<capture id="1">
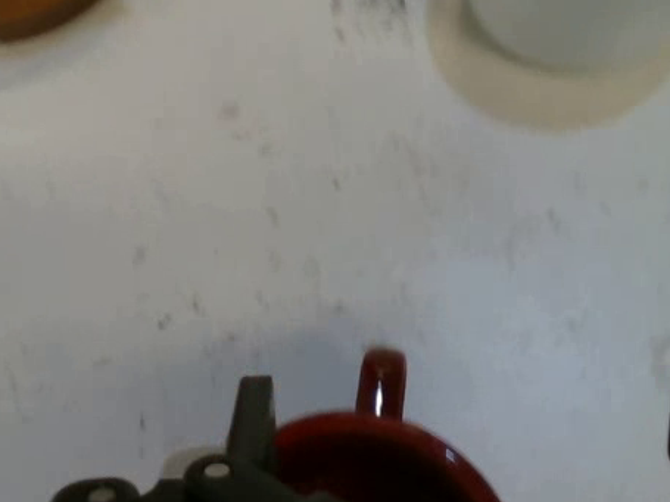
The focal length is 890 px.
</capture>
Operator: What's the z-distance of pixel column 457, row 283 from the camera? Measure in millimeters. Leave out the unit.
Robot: 360
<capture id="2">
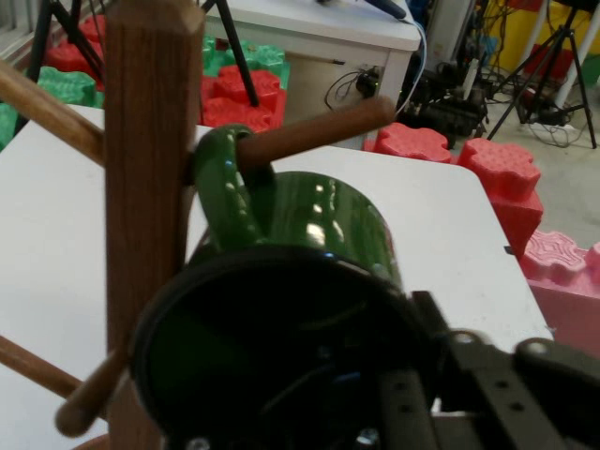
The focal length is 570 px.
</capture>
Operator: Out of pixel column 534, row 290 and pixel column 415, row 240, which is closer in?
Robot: pixel column 415, row 240
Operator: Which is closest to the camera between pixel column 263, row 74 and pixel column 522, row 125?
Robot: pixel column 263, row 74
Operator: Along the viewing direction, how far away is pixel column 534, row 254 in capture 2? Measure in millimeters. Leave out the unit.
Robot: 1034
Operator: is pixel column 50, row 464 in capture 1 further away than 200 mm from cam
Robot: Yep
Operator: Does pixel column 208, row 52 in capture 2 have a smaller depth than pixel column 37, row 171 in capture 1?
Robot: Nope
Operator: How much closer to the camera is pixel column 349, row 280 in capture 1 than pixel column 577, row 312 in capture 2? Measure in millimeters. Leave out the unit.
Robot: 688
